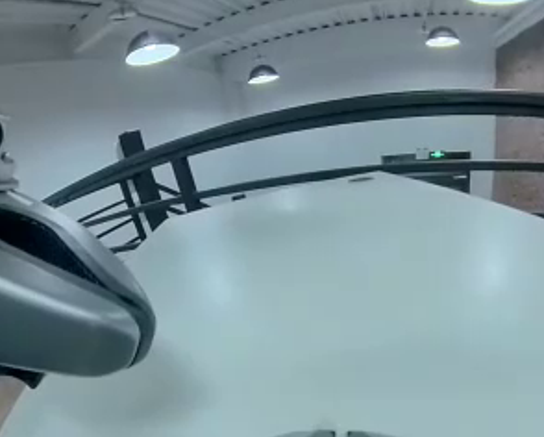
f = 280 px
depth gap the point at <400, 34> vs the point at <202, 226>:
3.73m
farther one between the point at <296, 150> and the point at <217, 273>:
The point at <296, 150>
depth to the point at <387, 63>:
4.54m
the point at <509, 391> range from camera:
0.09m
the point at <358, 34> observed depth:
4.58m
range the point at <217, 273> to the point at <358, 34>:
5.59m
